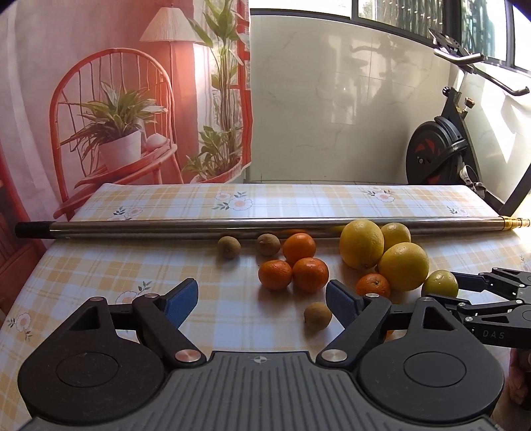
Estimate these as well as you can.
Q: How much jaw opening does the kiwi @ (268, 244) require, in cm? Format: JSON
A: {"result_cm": 2.8}
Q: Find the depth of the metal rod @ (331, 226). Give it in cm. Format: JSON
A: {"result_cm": 31.5}
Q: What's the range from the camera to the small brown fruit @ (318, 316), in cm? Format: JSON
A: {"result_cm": 21.4}
